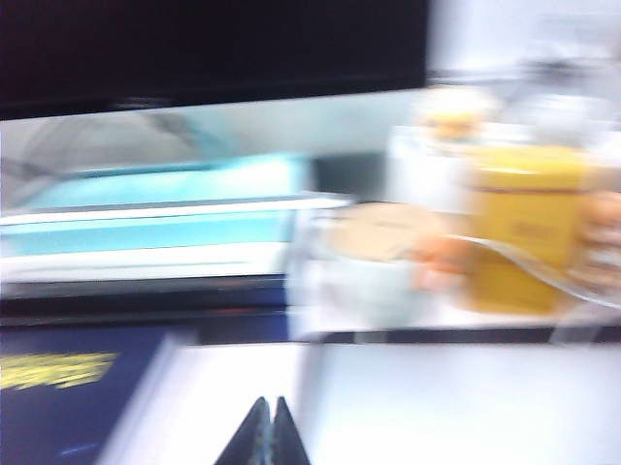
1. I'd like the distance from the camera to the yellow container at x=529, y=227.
34.2 cm
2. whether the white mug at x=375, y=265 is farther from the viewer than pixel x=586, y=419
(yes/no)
Yes
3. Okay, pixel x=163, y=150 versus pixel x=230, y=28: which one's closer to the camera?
Pixel x=230, y=28
